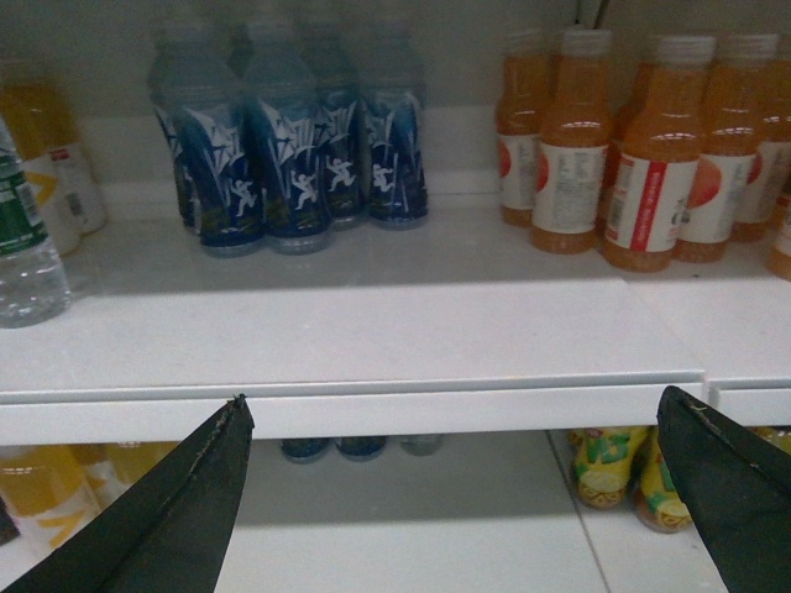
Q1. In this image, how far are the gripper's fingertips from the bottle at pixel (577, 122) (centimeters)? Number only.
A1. 40.5

